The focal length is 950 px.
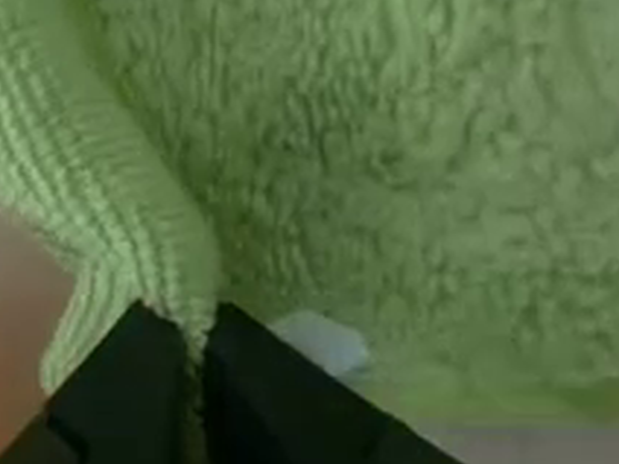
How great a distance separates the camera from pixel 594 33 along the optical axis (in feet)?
0.362

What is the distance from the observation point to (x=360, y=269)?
11.8 centimetres

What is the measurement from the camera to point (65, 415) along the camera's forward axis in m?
0.074

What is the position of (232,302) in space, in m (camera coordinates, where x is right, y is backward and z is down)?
(-0.009, -0.107, 0.008)

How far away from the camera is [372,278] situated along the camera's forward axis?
0.387 ft

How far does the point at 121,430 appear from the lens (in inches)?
2.85

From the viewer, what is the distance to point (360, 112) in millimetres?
115

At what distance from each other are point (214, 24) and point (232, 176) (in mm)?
19

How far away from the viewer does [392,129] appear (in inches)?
4.52

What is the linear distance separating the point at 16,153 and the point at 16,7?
0.057 ft

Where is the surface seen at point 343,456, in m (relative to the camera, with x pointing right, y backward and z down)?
(0.002, -0.072, 0.016)

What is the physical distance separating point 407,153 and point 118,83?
3.6 centimetres

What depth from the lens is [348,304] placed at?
0.119 meters

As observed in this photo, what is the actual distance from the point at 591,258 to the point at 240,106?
43 mm

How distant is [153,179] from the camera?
10.7 cm

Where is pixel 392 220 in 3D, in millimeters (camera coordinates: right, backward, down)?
(9, -117, -2)
